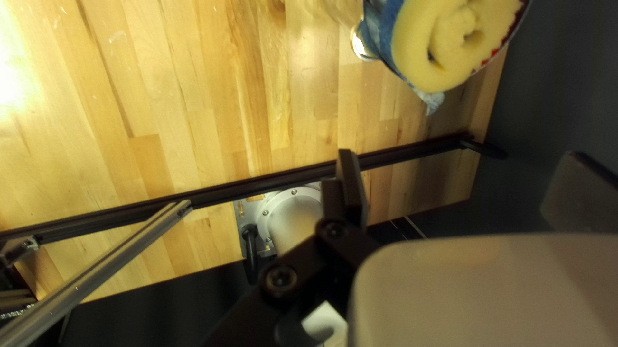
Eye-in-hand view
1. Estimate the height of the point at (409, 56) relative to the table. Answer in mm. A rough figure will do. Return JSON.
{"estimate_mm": 215}
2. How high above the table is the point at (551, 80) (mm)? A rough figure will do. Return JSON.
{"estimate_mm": 78}
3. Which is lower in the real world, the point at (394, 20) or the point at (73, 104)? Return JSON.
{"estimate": "point at (73, 104)"}
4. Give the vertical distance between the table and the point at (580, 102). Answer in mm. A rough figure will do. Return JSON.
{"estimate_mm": 125}
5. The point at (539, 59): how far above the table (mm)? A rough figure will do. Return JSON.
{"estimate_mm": 49}
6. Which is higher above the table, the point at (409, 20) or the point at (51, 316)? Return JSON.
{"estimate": "point at (409, 20)"}
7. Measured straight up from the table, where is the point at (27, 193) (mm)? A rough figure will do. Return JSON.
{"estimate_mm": 0}
